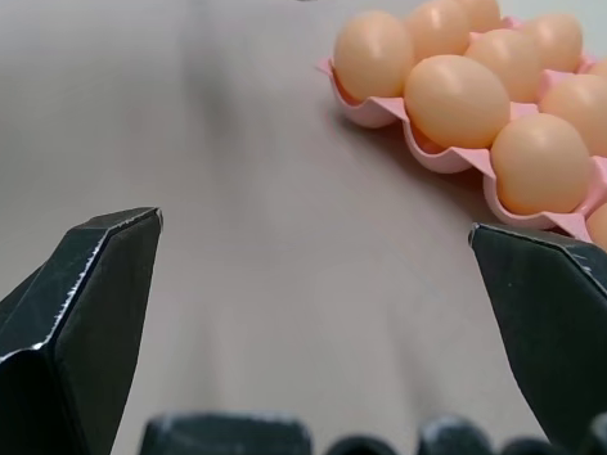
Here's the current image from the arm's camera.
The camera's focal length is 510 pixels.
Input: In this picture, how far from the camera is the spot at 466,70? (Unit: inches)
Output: ~9 in
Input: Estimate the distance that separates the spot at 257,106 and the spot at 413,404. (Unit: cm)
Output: ~17 cm
